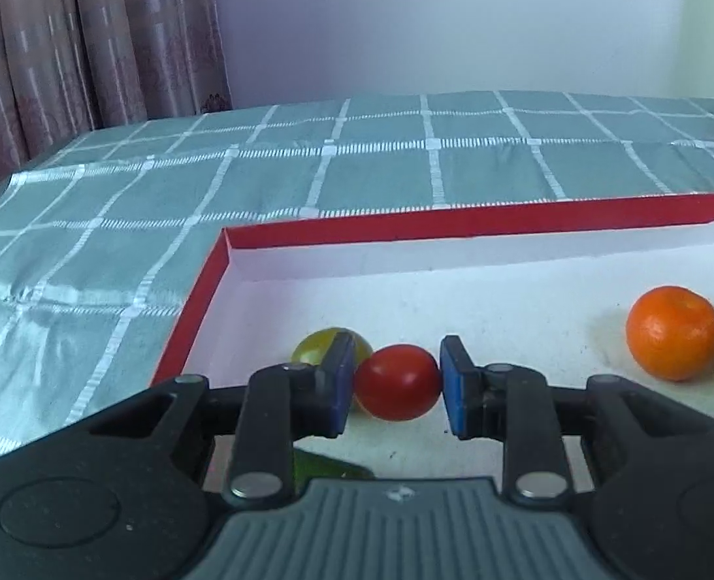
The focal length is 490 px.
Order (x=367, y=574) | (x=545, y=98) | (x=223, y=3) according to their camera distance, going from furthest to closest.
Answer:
(x=223, y=3) > (x=545, y=98) > (x=367, y=574)

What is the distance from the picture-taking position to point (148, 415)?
88mm

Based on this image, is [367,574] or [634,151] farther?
[634,151]

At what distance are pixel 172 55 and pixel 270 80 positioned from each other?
10.52 inches

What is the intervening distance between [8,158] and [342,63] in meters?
0.78

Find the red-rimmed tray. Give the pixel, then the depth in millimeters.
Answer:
(479,221), 252 millimeters

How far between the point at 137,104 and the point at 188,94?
268 mm

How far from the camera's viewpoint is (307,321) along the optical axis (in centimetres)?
24.2

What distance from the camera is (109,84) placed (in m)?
0.83

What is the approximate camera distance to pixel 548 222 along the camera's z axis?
250 millimetres

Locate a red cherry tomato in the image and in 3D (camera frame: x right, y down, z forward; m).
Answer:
(399, 382), at (0.012, 0.027, 0.138)

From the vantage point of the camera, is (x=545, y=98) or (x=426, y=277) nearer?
(x=426, y=277)

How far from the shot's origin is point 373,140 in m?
0.44

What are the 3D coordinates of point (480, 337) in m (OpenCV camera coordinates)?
(0.057, 0.023, 0.221)

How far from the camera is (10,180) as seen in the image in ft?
1.54

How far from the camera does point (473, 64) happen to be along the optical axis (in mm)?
975

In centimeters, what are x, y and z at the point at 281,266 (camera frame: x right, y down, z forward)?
(-4.2, -1.2, 26.7)

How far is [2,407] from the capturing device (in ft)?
0.67

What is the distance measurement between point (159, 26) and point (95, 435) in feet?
3.89
